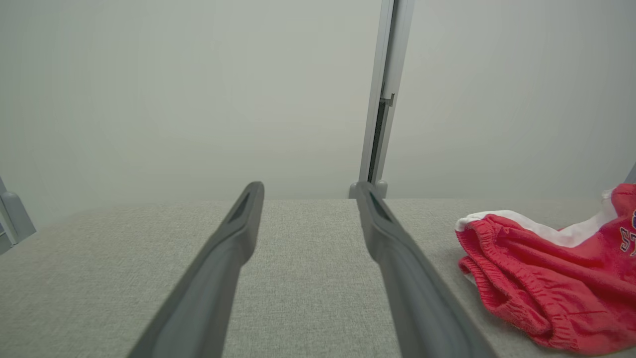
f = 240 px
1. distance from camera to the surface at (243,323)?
About 8.1 inches.
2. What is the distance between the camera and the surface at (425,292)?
I'd say 2.4 inches.
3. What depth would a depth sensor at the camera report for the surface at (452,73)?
I'd estimate 25.9 inches.
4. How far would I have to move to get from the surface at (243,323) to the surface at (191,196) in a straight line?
roughly 24.6 inches
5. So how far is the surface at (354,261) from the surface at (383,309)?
Best guess: 2.6 inches.
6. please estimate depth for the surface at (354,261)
Maybe 11.0 inches.
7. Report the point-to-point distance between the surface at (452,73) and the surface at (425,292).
30.4 inches or so.
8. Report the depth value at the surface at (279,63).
Roughly 23.6 inches from the viewpoint.
